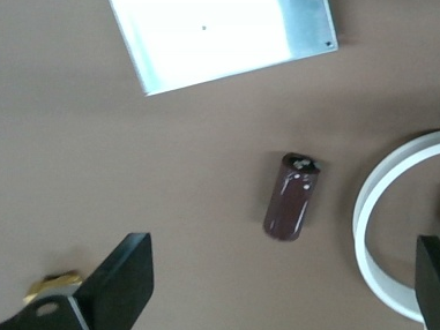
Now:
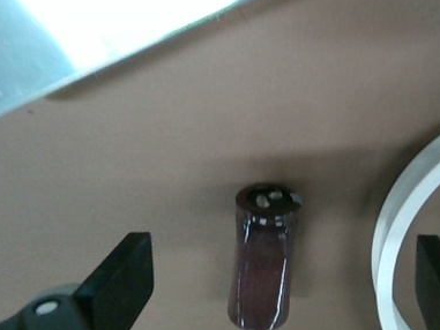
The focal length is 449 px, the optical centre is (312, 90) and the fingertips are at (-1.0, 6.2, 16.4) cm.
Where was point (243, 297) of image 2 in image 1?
[275, 219]
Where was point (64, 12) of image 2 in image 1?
[205, 43]
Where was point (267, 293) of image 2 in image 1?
[290, 220]
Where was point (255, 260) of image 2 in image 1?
[286, 199]
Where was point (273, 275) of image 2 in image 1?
[296, 209]
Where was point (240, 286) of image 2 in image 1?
[275, 213]
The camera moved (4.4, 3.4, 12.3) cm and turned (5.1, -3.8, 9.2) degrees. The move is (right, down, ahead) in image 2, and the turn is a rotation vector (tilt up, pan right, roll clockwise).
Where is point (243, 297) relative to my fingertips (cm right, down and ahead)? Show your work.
Same point in image 1: (275, 219)
Lens distortion: small
Without the rotation = (275, 219) rotated by (-5.1, 3.8, -9.2) degrees = (329, 265)
Shift in x = 329 - 243 = 86 px
Pixels from centre = 329 - 312 = 17 px
Depth = (focal length · move right - pixels from centre · move ahead) / shift = (449 · 4.4 - 17 · 12.3) / 86 = (1975.6 - 209.1) / 86 = 1766.5 / 86 = 20.5 cm
Right of the camera = (x - centre x) · depth / focal length = (243 - 312) · 20.5 / 449 = -3.2 cm
Down from the camera = (y - centre y) · depth / focal length = (297 - 90) · 20.5 / 449 = 9.5 cm
Offset = (right, down, depth) - fingertips = (-3.2, 9.5, 20.5) - (-1.0, 6.2, 16.4) = (-2.2, 3.3, 4.1) cm
Between the fingers? no
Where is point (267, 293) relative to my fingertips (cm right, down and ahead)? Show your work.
Same point in image 1: (290, 220)
Lens distortion: small
Without the rotation = (290, 220) rotated by (-5.1, 3.8, -9.2) degrees = (344, 264)
Shift in x = 344 - 267 = 77 px
Pixels from centre = 344 - 312 = 32 px
Depth = (focal length · move right - pixels from centre · move ahead) / shift = (449 · 4.4 - 32 · 12.3) / 77 = (1975.6 - 393.6) / 77 = 1582 / 77 = 20.5 cm
Right of the camera = (x - centre x) · depth / focal length = (267 - 312) · 20.5 / 449 = -2.1 cm
Down from the camera = (y - centre y) · depth / focal length = (293 - 90) · 20.5 / 449 = 9.3 cm
Offset = (right, down, depth) - fingertips = (-2.1, 9.3, 20.5) - (-1.0, 6.2, 16.4) = (-1.1, 3.1, 4.1) cm
Between the fingers? no
